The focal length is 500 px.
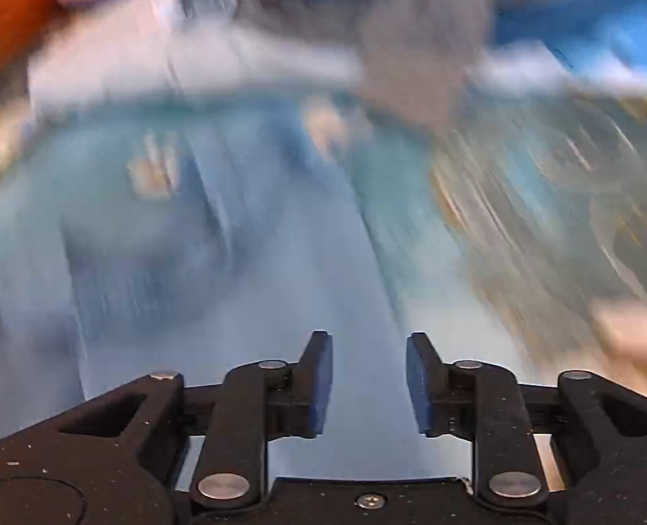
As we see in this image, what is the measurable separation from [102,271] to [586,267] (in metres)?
0.331

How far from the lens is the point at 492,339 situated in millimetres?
236

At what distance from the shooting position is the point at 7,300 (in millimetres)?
358

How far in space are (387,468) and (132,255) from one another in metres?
0.248

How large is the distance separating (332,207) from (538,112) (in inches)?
7.07

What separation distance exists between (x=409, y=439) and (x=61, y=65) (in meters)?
0.577

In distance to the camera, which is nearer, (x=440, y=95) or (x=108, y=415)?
(x=108, y=415)

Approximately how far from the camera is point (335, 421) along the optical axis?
0.229m

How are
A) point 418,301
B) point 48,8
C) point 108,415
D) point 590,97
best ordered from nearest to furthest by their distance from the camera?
point 108,415 → point 418,301 → point 590,97 → point 48,8

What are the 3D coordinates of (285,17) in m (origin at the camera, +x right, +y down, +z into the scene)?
(-0.038, -0.218, 0.407)

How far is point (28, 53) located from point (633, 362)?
46.07 inches

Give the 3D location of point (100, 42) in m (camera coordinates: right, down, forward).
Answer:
(-0.287, -0.266, 0.534)

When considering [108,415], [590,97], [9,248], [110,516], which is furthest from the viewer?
[9,248]

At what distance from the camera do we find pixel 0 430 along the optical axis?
0.883 ft

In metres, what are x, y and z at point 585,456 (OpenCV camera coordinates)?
(0.039, 0.031, 0.064)

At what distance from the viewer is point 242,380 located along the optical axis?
0.089m

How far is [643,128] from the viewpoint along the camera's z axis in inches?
12.12

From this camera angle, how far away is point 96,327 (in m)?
0.314

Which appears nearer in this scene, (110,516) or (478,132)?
(110,516)

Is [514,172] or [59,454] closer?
[59,454]

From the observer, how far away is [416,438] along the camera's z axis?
0.699 ft

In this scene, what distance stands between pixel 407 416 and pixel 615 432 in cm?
16.5

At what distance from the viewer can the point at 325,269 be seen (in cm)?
29.8
